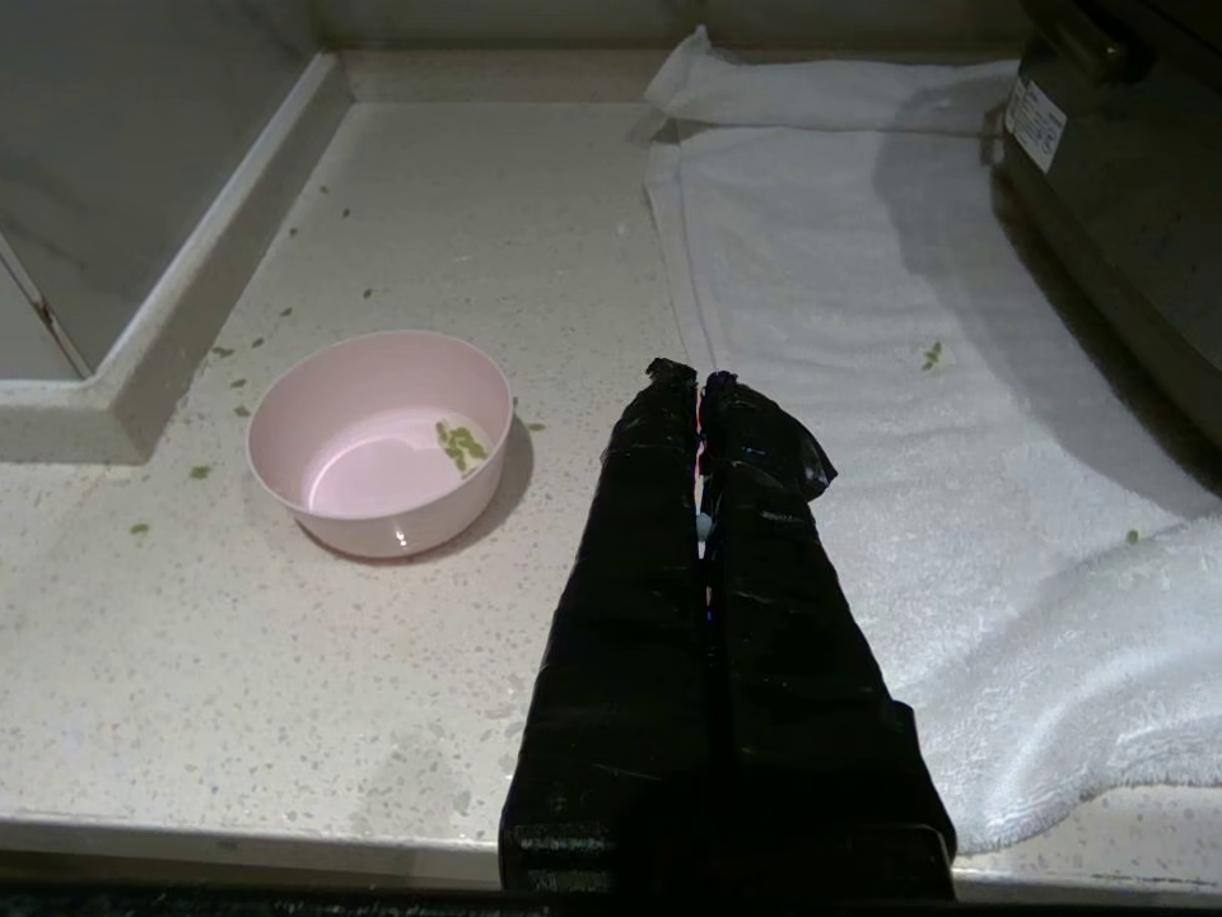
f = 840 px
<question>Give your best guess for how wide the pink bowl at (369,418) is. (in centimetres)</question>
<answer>11.6 cm</answer>
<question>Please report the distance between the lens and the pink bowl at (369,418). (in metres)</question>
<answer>0.420 m</answer>
